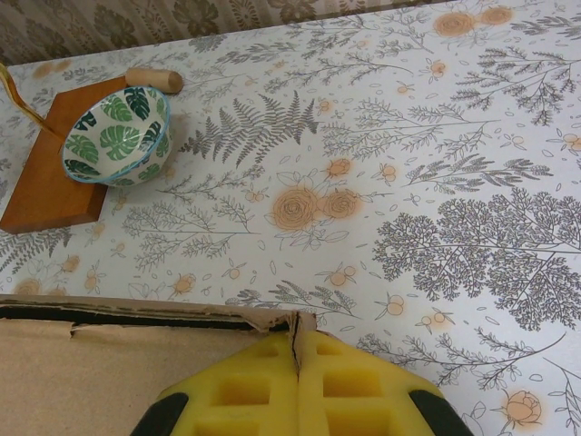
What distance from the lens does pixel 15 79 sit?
0.584m

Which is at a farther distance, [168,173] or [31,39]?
[31,39]

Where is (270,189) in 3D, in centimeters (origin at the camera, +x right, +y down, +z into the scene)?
(-2.1, -2.7, 33.7)

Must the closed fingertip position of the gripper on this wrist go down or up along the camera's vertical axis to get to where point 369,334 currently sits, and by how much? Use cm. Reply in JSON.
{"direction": "down", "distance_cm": 4.8}

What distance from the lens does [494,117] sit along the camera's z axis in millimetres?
310

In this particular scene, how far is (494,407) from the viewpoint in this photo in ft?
0.703

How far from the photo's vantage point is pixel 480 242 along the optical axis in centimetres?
26.3

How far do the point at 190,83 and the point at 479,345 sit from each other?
0.422m

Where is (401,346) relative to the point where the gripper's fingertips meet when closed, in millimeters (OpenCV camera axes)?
(74, 53, 151)

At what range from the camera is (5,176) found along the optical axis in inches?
18.22

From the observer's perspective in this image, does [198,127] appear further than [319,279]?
Yes

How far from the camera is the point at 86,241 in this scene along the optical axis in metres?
0.369

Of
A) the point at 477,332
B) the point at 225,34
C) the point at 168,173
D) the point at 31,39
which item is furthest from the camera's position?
the point at 31,39

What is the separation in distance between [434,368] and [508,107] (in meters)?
0.233

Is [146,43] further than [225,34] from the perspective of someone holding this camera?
Yes

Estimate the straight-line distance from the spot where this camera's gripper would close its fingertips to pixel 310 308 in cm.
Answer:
18.4

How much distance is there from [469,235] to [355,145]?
130mm

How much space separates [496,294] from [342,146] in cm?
18.0

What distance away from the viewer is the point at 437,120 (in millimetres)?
324

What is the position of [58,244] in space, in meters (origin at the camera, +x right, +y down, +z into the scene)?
(-0.253, 0.029, 0.378)

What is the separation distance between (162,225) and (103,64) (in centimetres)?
33.8

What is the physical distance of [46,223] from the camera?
0.382 m

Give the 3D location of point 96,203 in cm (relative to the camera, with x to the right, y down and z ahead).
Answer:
(-21.3, -1.6, 38.1)

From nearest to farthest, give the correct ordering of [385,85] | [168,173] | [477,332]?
[477,332]
[385,85]
[168,173]

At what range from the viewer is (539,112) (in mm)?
300

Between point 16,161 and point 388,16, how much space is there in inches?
20.18

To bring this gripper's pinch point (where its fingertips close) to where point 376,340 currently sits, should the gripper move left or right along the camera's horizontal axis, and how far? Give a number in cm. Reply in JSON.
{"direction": "right", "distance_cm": 5.8}
